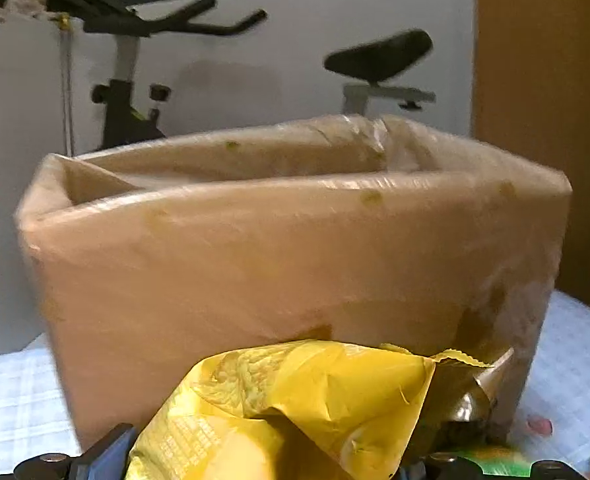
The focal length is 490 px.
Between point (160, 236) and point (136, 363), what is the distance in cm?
5.9

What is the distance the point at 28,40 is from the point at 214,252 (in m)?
1.506

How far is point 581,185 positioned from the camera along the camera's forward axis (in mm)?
712

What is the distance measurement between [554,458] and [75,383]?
1.203 feet

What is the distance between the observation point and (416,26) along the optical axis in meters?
1.220

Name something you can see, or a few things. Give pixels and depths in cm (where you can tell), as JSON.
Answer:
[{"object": "yellow chip bag", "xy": [277, 451]}, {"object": "exercise bike", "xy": [119, 113], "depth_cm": 120.2}, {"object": "brown cardboard box", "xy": [297, 266], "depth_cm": 21.5}]

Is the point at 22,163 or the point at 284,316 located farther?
the point at 22,163

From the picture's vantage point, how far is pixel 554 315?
0.557 m

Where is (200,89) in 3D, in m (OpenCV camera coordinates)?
(-0.275, -0.462, 1.425)

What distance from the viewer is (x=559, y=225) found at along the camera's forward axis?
0.286 m

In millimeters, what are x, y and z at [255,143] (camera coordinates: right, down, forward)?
(-31, -79, 394)

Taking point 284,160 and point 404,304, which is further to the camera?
point 284,160

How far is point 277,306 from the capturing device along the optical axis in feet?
0.714

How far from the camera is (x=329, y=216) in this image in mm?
213

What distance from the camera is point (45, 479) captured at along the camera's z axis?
0.076 m

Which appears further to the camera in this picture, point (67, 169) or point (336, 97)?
point (336, 97)

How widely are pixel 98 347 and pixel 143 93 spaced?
1433mm

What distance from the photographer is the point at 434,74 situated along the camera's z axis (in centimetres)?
124.9
